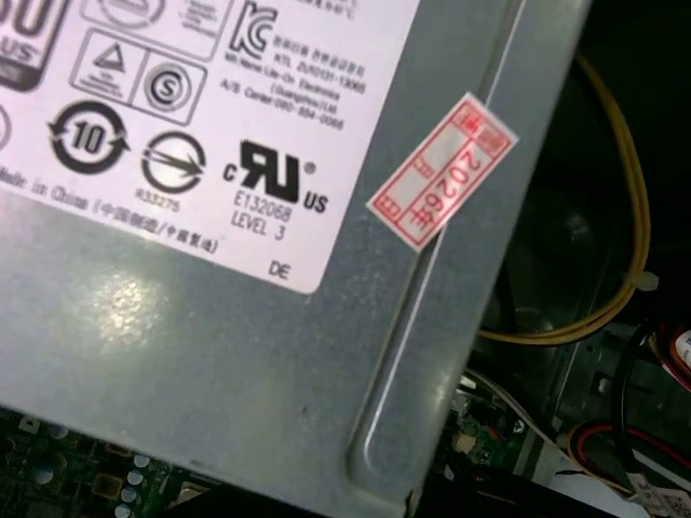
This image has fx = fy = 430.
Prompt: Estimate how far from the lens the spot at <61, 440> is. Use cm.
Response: 17.7 cm or so.

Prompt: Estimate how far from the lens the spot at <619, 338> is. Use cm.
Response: 19.4 cm or so.

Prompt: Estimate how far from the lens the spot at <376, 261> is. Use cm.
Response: 4.1 cm or so.

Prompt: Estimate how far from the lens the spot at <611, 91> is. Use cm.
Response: 12.1 cm or so.

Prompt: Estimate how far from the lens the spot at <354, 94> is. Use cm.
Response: 4.1 cm or so.

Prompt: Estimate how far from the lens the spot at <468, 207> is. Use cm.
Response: 4.2 cm or so.

